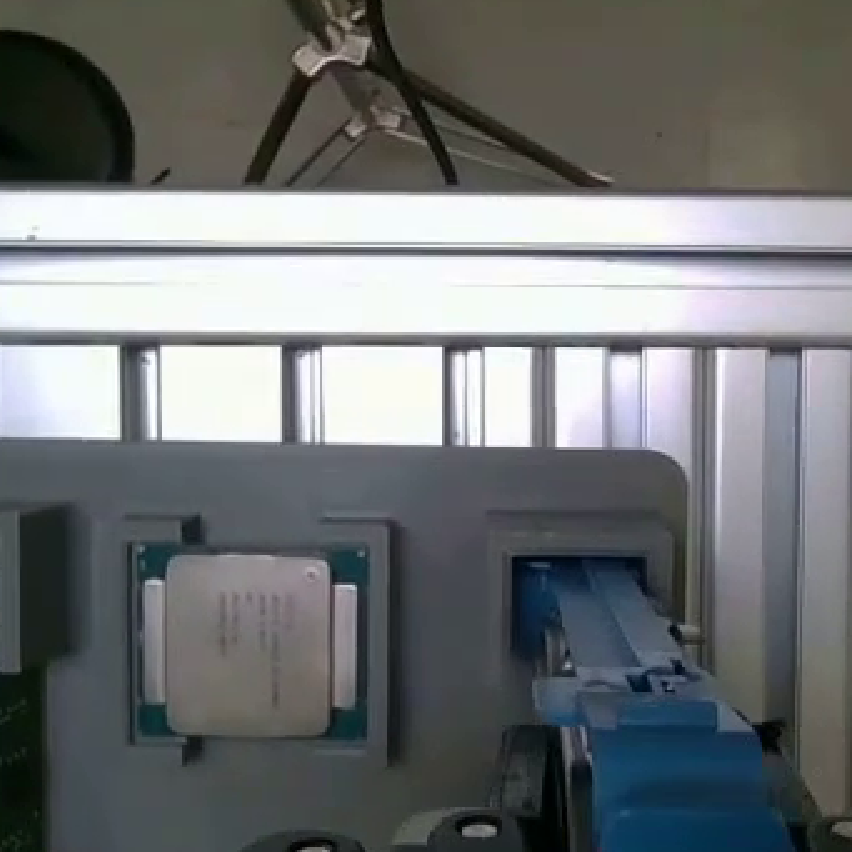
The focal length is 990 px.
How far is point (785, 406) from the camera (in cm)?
25.6
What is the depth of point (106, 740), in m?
0.234
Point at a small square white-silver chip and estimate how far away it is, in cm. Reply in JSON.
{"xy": [248, 615], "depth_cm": 22.7}
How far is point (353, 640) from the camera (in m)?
0.230
